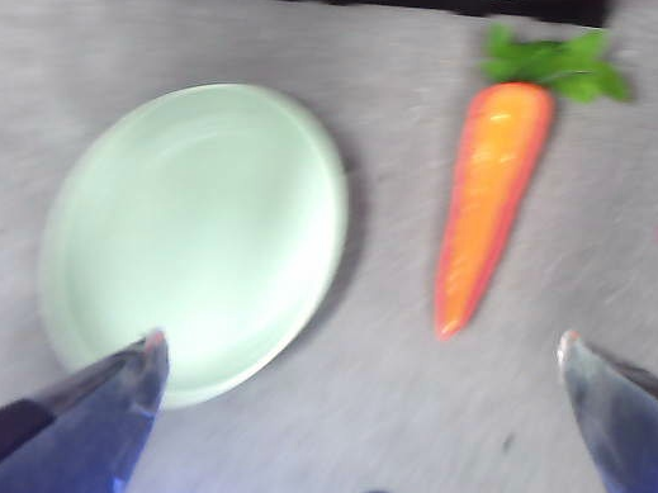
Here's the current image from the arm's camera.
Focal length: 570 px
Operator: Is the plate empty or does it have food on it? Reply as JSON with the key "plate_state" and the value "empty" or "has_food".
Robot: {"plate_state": "empty"}
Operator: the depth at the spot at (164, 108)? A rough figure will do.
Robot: 412 mm
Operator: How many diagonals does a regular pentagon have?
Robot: A regular pentagon has five diagonals.
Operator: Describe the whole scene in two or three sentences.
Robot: A pale green round plate and an orange carrot with a leafy green top lie apart on a grey surface. Two gripper fingers reach in from the lower left and lower right corners, spread wide apart. The picture is slightly blurry, and a dark strip runs along part of the top edge.
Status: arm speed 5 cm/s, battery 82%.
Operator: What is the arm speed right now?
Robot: 5 cm/s
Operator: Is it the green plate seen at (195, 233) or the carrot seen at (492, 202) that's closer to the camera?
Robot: the carrot
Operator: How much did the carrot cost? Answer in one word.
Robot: Unknown
